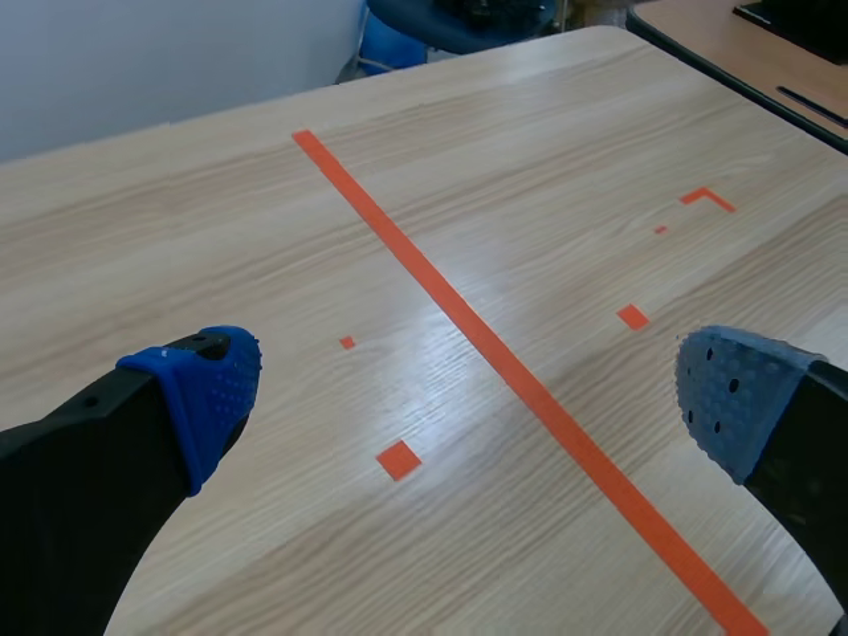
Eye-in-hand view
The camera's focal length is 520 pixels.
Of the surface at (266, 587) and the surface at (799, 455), the surface at (799, 455) is higher.
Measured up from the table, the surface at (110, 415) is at 22.2 cm.
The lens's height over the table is 29.4 cm.
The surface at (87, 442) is 22.3 cm above the table.
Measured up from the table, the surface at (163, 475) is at 20.4 cm.
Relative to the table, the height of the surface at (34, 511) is 22.6 cm.
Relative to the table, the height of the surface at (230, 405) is 19.8 cm.
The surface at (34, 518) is 22.5 cm above the table.
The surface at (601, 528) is 0.0 cm above the table.
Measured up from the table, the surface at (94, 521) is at 21.5 cm.
